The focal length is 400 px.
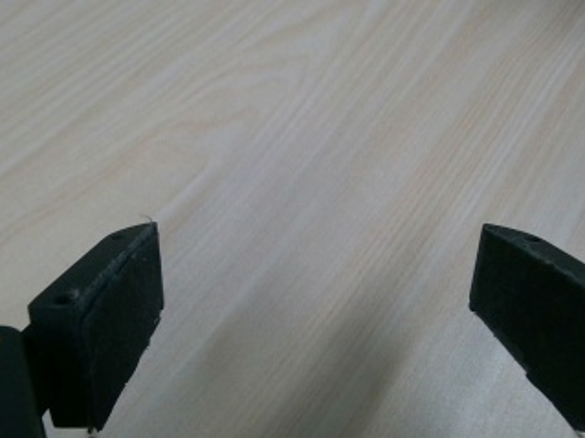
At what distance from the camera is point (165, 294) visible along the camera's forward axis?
0.133 meters

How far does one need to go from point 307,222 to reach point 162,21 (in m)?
0.129

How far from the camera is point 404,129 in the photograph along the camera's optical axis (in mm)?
164

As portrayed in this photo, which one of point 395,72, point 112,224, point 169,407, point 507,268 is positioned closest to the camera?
point 507,268

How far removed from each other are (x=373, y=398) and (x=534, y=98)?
143mm

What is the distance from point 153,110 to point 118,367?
123mm

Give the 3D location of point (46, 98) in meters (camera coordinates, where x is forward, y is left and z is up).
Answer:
(0.170, 0.108, 0.053)

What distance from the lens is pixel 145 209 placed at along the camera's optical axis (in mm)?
146

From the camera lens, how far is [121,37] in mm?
187

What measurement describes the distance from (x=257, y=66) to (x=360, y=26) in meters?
0.056

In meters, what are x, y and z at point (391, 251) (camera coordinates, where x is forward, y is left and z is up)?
(0.141, -0.035, -0.012)

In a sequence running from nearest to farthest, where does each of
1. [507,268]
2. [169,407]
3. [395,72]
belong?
1. [507,268]
2. [169,407]
3. [395,72]

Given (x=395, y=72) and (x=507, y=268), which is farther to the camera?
(x=395, y=72)

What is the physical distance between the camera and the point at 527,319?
8.1 cm

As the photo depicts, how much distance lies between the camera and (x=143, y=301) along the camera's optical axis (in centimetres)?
8.4

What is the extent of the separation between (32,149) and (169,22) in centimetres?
8.8

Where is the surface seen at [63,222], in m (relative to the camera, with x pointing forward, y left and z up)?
(0.143, 0.085, -0.001)

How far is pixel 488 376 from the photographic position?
12.3cm

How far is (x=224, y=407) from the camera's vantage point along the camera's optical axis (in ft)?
0.387

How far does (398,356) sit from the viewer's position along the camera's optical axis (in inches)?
4.93

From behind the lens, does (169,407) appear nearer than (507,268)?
No

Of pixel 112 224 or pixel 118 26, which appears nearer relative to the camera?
pixel 112 224
